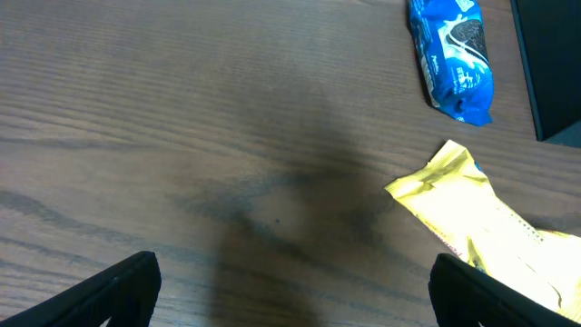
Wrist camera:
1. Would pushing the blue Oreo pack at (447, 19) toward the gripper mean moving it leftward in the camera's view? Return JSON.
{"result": "yes"}
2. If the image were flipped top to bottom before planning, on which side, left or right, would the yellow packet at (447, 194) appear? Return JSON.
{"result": "right"}
